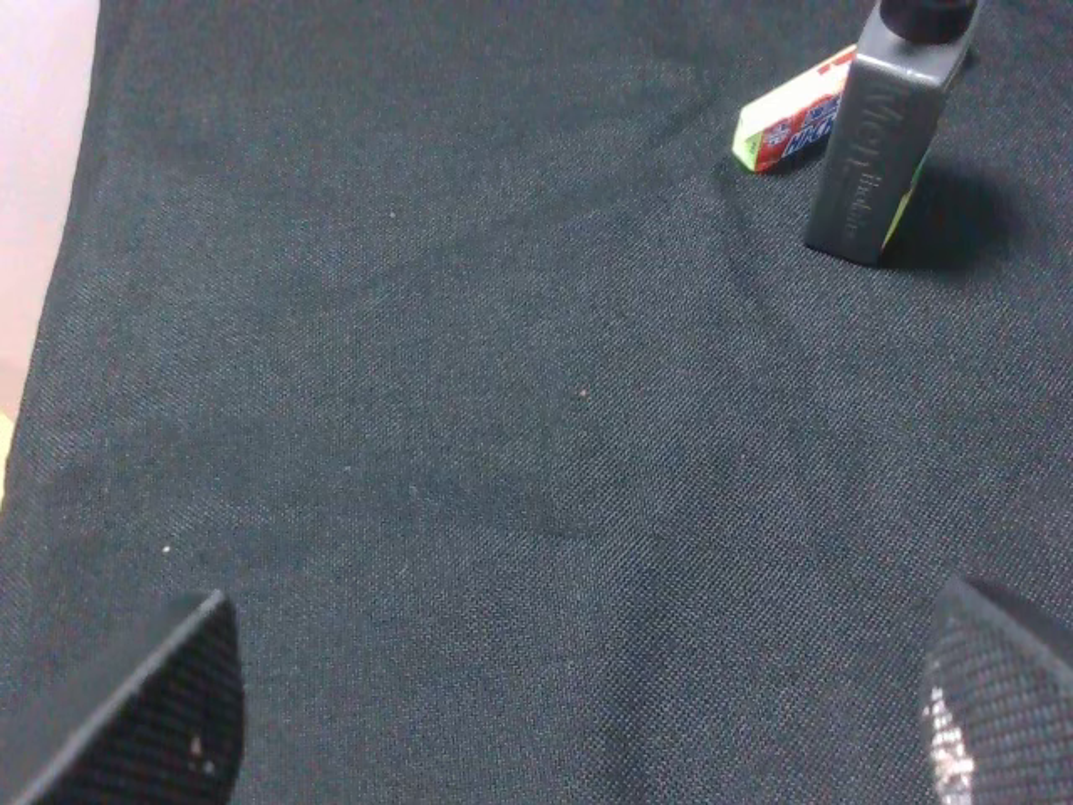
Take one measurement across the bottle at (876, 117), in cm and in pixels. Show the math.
True size ≈ 3.4 cm
Opposite edges: (842, 104), (931, 138)
Size in pixels = √((931 − 842)² + (138 − 104)²) = 95 px
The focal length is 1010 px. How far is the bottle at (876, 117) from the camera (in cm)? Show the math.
Depth = focal length × true size ÷ size in pixels = 1010 × 3.4 ÷ 95 = 36.1 cm
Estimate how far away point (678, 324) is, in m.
0.432
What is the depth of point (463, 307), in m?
0.441
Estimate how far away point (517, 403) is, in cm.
41.5
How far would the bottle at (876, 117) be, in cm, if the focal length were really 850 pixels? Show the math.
Depth = focal length × true size ÷ size in pixels = 850 × 3.4 ÷ 95 = 30.4 cm
